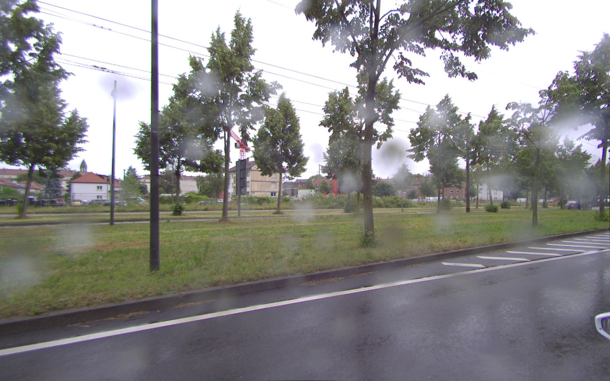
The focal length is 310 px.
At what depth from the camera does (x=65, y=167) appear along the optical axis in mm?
22120

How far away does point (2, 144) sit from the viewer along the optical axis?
21.3 metres

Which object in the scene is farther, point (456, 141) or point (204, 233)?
point (456, 141)

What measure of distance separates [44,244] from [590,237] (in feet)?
61.1

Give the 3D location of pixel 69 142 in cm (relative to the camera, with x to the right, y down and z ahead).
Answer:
(-1706, -346, 2246)

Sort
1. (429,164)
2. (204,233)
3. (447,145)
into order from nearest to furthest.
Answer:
(204,233)
(447,145)
(429,164)

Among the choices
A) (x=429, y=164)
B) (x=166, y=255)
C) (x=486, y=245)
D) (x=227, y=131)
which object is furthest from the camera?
(x=429, y=164)

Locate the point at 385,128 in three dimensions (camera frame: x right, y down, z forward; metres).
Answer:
(6.22, -4.94, 24.84)

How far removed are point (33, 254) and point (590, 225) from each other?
20862mm

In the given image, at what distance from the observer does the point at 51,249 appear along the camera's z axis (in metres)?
8.58

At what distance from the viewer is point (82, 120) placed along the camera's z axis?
887 inches

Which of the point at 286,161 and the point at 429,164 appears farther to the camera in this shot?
the point at 429,164

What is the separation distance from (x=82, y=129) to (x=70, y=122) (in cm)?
77

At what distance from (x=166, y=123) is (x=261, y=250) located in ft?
66.7

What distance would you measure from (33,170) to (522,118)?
29708 millimetres

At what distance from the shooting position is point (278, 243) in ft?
30.5

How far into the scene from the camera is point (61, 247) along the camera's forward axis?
8.87 m

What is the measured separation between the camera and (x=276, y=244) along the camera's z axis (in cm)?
926

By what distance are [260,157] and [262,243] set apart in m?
22.8

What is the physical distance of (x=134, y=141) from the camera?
2628 cm

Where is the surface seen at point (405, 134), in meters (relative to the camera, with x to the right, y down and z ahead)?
(9.19, -5.29, 29.39)

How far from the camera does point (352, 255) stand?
725 cm

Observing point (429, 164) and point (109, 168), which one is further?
point (429, 164)
